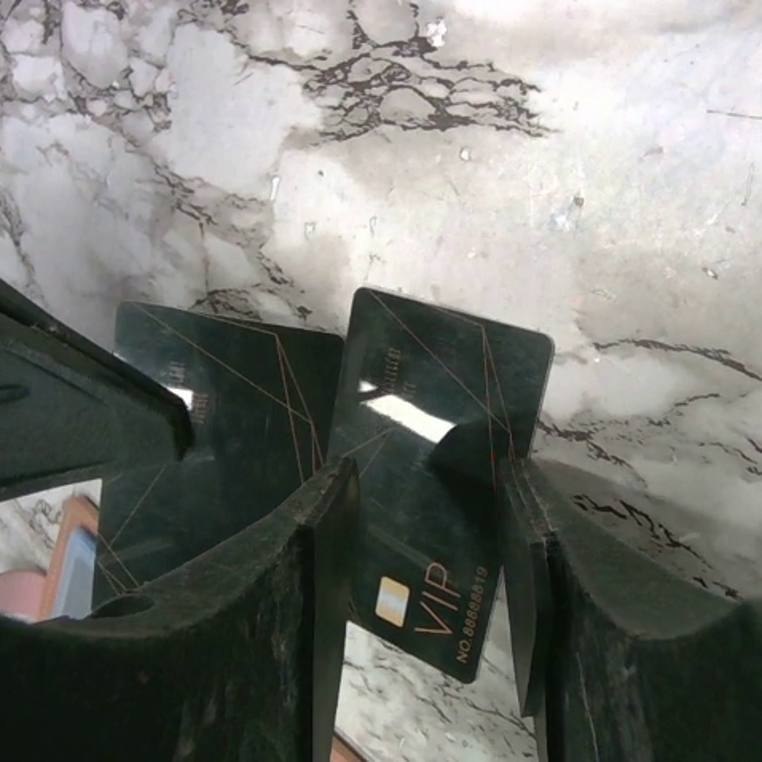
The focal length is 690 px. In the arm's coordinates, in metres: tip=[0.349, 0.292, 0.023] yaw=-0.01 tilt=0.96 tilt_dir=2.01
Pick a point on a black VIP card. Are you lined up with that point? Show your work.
Black VIP card: pixel (445, 370)
Going straight down, the gripper lands at: (458, 465)
Error right in the picture ≈ -0.003 m
Error up in the picture ≈ 0.022 m
Picture right, in the arm's axes = (cos(yaw), sin(yaw)) = (cos(-0.01), sin(-0.01)) = (1.000, -0.010)
Picture up, in the arm's axes = (-sin(yaw), cos(yaw)) = (0.010, 1.000)
Move = error right · picture right + error up · picture up = -0.003 · (1.000, -0.010) + 0.022 · (0.010, 1.000) = (-0.003, 0.022) m
Goal = tip + move = (0.349, 0.292) + (-0.003, 0.022) = (0.346, 0.314) m
Distance to move = √((-0.003)² + 0.022²) = 0.022 m
Lined up (within 0.02 m)? 0.022 ≥ 0.02, so no
